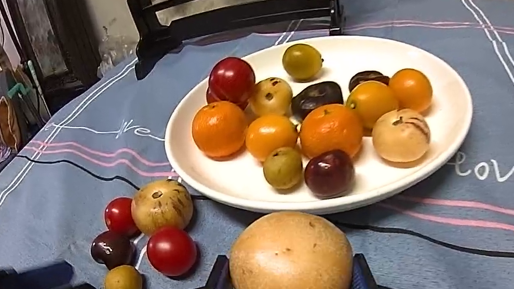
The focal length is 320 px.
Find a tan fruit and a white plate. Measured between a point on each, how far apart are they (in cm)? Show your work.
Tan fruit: pixel (289, 261), depth ≈ 10.4 cm
White plate: pixel (234, 181), depth ≈ 23.4 cm
Gap in the image plane ≈ 5.0 cm
Depth gap = 23.4 − 10.4 = 13.0 cm
Total distance = √(gap in the image plane² + depth gap²) = √(5.0² + 13.0²) = 13.9 cm
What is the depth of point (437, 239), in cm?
16.9
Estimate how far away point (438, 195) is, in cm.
19.2
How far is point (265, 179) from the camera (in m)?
0.230
